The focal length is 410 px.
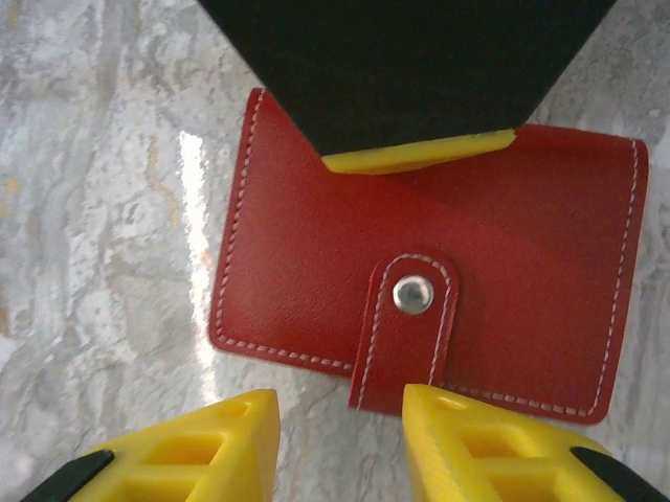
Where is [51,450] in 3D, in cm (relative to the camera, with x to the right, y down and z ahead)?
(-9.2, 6.4, 13.1)

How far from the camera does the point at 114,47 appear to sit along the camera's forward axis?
5.26 inches

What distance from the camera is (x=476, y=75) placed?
2.44 inches

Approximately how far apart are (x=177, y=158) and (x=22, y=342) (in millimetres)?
80

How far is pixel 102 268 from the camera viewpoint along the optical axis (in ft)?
0.431

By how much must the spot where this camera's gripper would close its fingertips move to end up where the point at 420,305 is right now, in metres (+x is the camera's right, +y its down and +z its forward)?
(0.020, -0.022, 0.009)

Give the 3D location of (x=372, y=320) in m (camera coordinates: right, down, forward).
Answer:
(0.009, 0.017, 0.101)

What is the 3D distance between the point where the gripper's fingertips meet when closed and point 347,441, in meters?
0.036

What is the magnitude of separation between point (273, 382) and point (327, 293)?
3.7 centimetres

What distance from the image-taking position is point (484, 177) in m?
0.103

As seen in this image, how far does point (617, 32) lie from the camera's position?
11.8cm

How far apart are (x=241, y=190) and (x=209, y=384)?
0.201ft

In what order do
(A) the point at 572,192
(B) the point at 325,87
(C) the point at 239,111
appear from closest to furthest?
(B) the point at 325,87 < (A) the point at 572,192 < (C) the point at 239,111

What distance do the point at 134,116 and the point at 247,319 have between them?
0.078m

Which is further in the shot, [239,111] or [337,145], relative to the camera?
[239,111]

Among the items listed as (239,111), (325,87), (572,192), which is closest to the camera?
(325,87)

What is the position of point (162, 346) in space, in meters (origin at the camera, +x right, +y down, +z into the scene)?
(-0.055, 0.030, 0.128)

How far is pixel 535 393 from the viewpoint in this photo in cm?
10.3

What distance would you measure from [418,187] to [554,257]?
0.126 ft

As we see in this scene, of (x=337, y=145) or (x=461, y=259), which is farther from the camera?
(x=461, y=259)

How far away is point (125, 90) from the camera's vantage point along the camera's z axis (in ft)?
0.435

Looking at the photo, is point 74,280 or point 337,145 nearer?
point 337,145

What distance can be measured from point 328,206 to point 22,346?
0.113 m

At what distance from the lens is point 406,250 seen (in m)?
0.105

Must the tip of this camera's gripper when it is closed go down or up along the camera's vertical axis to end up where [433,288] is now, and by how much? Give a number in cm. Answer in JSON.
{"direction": "up", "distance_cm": 2.6}

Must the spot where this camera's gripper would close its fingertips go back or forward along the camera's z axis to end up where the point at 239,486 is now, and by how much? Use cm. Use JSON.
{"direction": "back", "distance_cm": 3.2}

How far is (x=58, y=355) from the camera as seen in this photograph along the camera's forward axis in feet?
0.432
